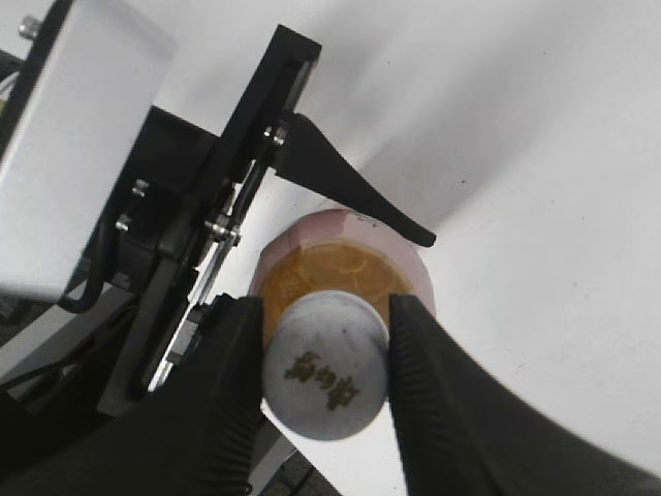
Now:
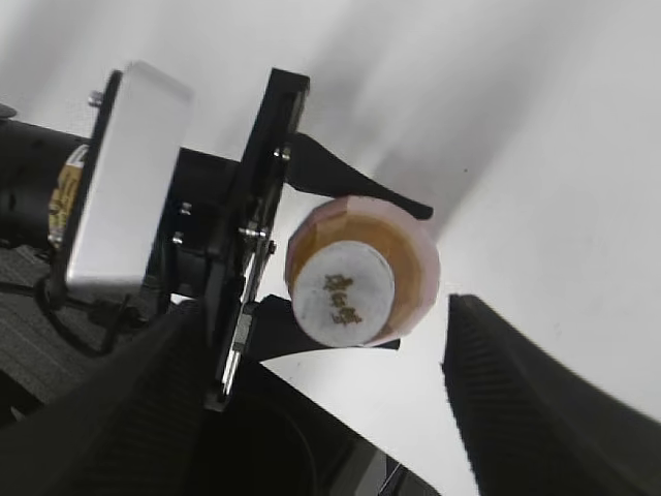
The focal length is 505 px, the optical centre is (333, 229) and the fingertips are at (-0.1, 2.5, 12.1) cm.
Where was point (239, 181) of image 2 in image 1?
[214, 162]
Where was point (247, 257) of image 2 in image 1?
[206, 250]
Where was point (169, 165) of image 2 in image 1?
[125, 149]
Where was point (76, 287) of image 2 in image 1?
out of view
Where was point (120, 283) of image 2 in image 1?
[29, 294]
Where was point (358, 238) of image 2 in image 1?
[352, 284]
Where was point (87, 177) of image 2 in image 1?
[8, 127]
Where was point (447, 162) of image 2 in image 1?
[447, 167]
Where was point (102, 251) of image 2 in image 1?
[13, 248]
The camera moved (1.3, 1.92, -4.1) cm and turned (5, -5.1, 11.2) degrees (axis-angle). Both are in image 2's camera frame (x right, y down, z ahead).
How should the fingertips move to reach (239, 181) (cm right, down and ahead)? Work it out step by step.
Same point in image 1: (214, 162)
Lens distortion: small
Corrected for the turn = (214, 162) rotated by (-5, 5.1, -11.2) degrees = (255, 226)
Disparity in y = 226 − 181 = 45 px
Pixels from centre = 226 − 229 = -3 px
Depth = (focal length × move down − pixels from centre × move ahead) / disparity = (505 × 1.92 − (-3) × (-4.1)) / 45 = (969.6 − 12.3) / 45 = 957.3 / 45 = 21.3 cm
Right of the camera = (x − centre x) × depth / focal length = (239 − 333) × 21.3 / 505 = -4.0 cm
Down from the camera = (y − centre y) × depth / focal length = (181 − 229) × 21.3 / 505 = -2.0 cm
Offset = (right, down, depth) − fingertips = (-4.0, -2.0, 21.3) − (-0.1, 2.5, 12.1) = (-3.9, -4.5, 9.2) cm
Between the fingers? no
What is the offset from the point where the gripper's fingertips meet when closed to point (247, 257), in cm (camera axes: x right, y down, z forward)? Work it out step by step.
Same point in image 1: (206, 250)
Lens distortion: small
Corrected for the turn = (206, 250) rotated by (-5, 5.1, -11.2) degrees = (262, 313)
Disparity in y = 313 − 257 = 56 px
Pixels from centre = 313 − 229 = 84 px
Depth = (focal length × move down − pixels from centre × move ahead) / disparity = (505 × 1.92 − 84 × (-4.1)) / 56 = (969.6 − (-344.4)) / 56 = 1314 / 56 = 23.5 cm
Right of the camera = (x − centre x) × depth / focal length = (247 − 333) × 23.5 / 505 = -4.0 cm
Down from the camera = (y − centre y) × depth / focal length = (257 − 229) × 23.5 / 505 = 1.3 cm
Offset = (right, down, depth) − fingertips = (-4.0, 1.3, 23.5) − (-0.1, 2.5, 12.1) = (-3.9, -1.2, 11.4) cm
Between the fingers? no
